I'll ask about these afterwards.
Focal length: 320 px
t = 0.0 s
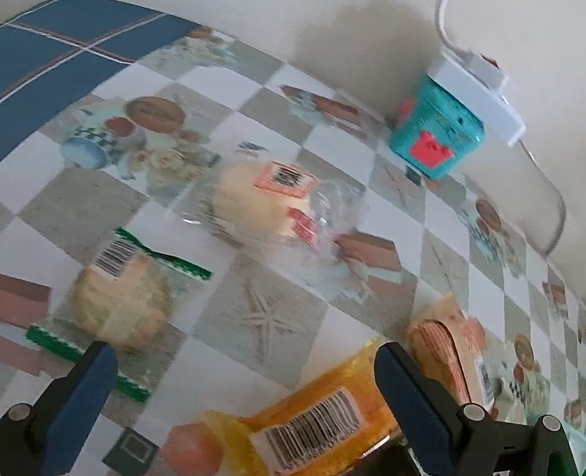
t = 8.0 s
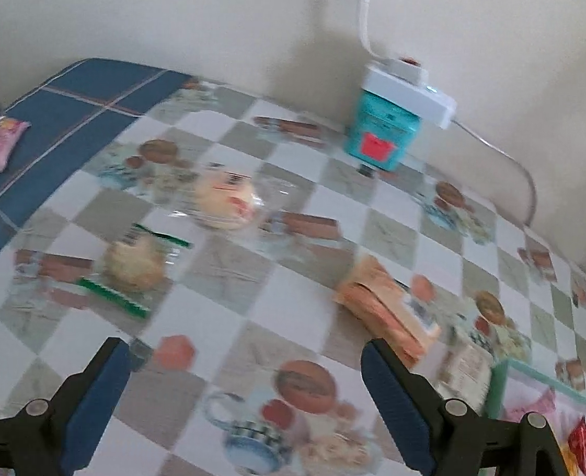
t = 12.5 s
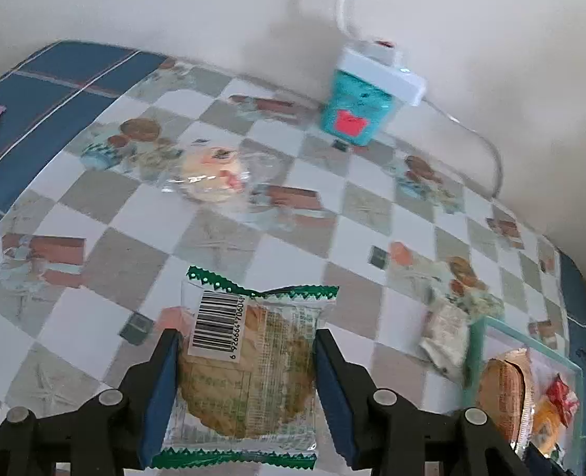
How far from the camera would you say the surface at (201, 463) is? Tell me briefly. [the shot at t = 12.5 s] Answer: 0.095 m from the camera.
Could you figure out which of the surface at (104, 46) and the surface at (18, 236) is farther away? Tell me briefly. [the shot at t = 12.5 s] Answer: The surface at (104, 46).
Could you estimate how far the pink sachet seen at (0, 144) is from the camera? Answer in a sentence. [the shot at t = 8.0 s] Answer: That's 0.269 m.
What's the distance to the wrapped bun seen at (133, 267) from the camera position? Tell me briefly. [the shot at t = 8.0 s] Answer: Around 0.233 m.
